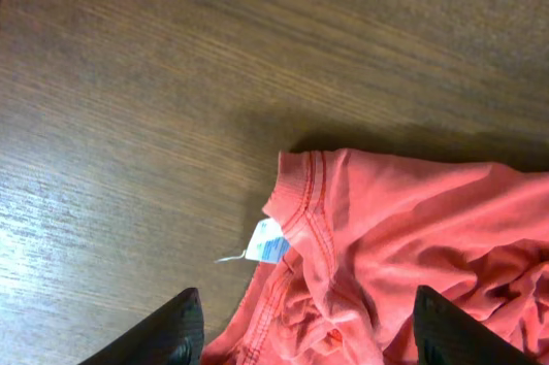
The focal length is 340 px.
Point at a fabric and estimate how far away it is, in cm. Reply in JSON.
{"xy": [517, 240], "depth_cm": 19.3}
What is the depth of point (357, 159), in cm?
17.3
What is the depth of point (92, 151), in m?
0.177
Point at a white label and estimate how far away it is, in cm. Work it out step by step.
Pixel: (269, 245)
Edge pixels: (253, 236), (287, 250)
Apparent span = sqrt((287 - 253)^2 + (250 - 236)^2) = 37 px
Physical span: about 2.2 cm
Depth = focal length * physical span / apparent span = 340 * 2.2 / 37 = 20.2 cm
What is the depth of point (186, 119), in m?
0.176
